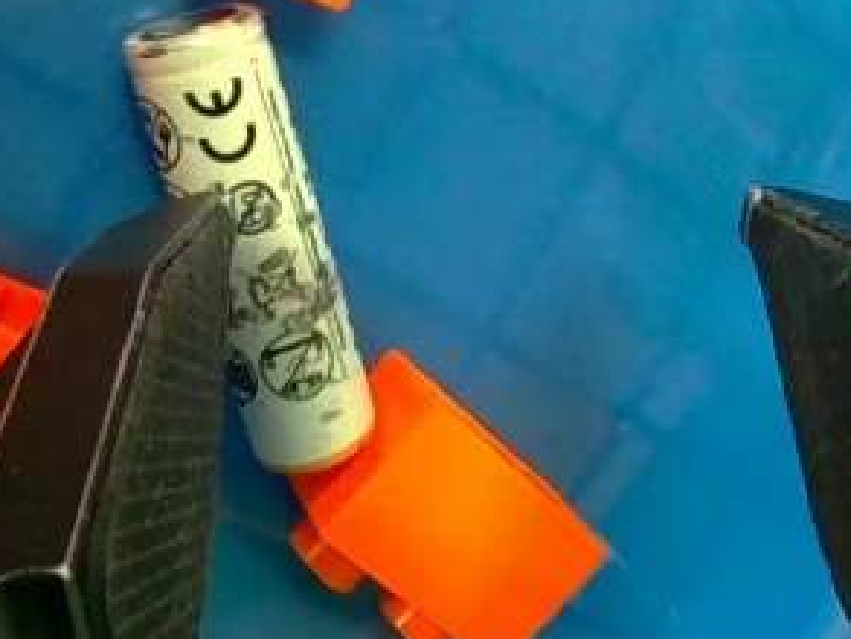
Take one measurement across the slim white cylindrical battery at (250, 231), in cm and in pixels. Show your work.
Actual span ≈ 5.2 cm
Edge pixels: (187, 16), (320, 467)
Span in pixels = √((320 − 187)² + (467 − 16)²) = 470 px
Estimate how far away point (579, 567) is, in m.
0.140
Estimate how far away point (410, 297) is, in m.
0.140
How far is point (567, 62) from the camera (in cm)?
14.2
